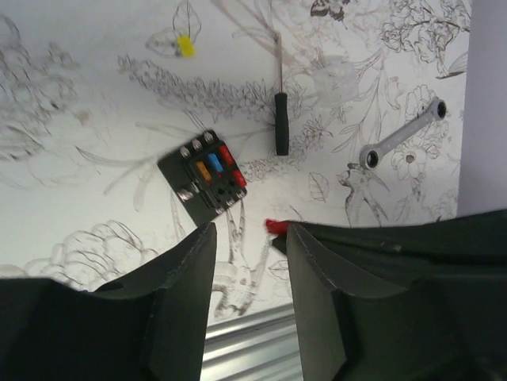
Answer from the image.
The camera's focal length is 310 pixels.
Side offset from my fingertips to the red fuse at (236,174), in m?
0.012 left
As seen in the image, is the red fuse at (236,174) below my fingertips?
Nope.
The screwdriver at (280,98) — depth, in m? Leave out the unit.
0.366
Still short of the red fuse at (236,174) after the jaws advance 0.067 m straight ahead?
Yep.
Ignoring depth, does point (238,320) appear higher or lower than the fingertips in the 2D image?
Lower.
